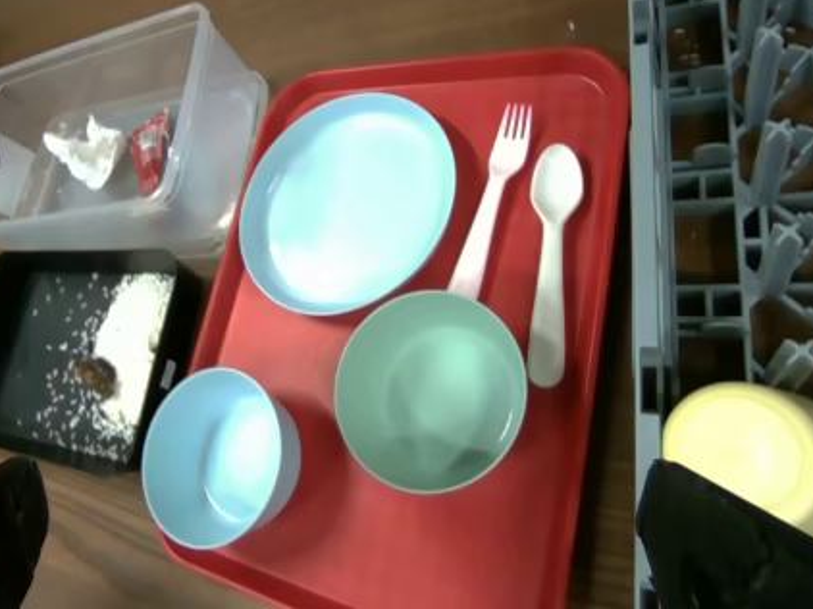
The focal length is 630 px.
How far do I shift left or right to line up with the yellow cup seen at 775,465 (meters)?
Approximately 0.160 m to the right.
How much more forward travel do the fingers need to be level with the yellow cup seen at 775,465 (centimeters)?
About 10.7 cm along the axis.
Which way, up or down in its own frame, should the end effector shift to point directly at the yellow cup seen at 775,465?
You'd move down.
